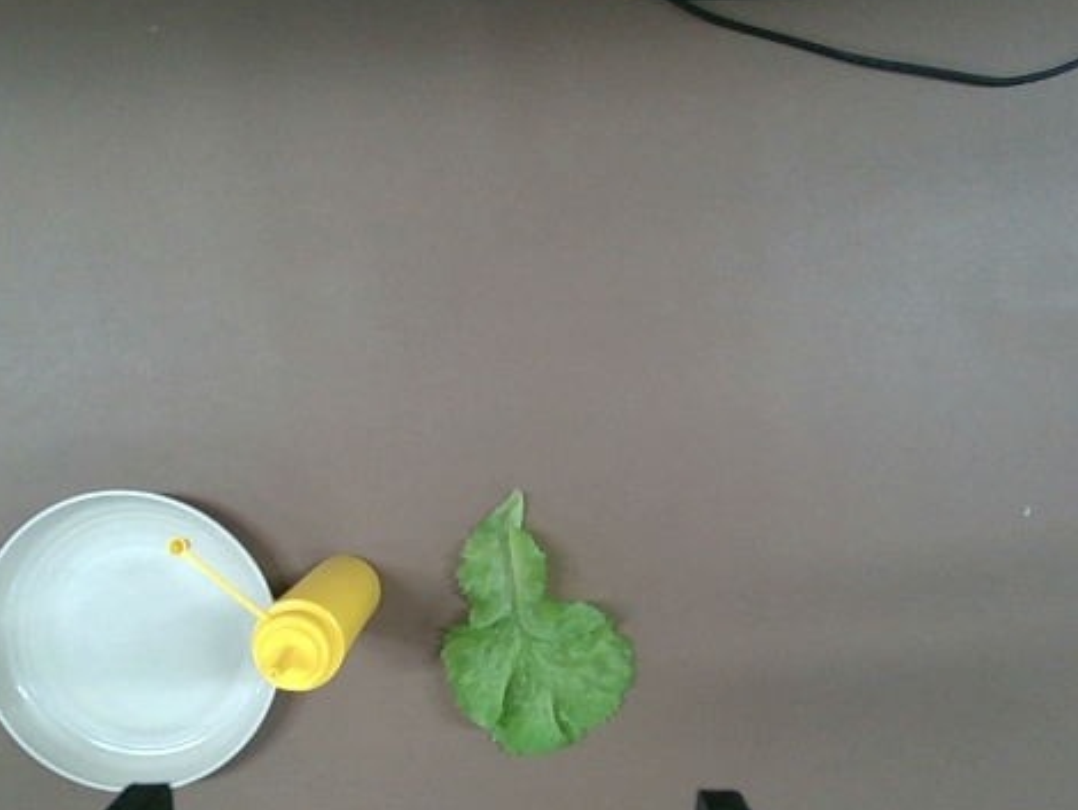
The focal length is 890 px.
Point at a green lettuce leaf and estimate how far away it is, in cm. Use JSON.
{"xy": [537, 668], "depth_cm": 57.6}
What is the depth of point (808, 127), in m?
0.556
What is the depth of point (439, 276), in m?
0.566
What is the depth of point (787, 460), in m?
0.575
